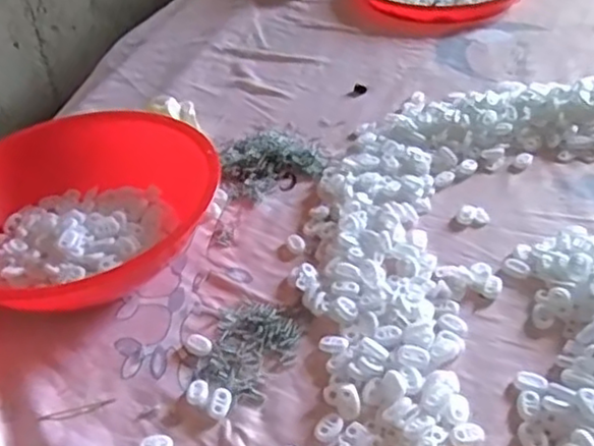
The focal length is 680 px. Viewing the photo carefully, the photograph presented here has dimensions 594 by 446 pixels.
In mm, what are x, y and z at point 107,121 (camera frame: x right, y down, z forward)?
(-182, -97, 642)

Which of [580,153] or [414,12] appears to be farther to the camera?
[414,12]

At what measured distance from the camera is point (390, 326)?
0.510 metres

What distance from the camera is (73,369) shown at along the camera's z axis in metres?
0.513

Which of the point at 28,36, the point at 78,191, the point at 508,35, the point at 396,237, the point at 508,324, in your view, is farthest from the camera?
the point at 28,36

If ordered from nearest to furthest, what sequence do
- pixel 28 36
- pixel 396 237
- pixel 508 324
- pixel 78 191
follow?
pixel 508 324 → pixel 396 237 → pixel 78 191 → pixel 28 36

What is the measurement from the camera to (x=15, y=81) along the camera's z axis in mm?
1012

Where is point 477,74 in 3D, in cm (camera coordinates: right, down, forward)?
(21.5, -17.7, 82.1)

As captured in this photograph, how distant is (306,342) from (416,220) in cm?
16.6

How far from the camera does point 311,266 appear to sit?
1.861ft

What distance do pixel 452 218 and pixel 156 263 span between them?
0.267 meters

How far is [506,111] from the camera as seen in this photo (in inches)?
27.66

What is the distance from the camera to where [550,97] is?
71.5 centimetres

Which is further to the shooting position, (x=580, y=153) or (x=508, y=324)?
(x=580, y=153)

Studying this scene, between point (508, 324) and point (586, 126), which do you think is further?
point (586, 126)

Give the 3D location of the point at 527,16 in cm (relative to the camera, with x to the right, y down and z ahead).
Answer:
(30.8, -27.6, 92.3)

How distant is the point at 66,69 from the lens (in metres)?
1.133

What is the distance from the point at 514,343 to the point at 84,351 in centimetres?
32.6

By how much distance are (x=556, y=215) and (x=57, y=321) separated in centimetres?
43.8

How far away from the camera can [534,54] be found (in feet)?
2.775

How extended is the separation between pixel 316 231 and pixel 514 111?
25.6 cm

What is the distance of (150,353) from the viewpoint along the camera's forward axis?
1.705 ft

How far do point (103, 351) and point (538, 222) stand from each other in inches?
15.17
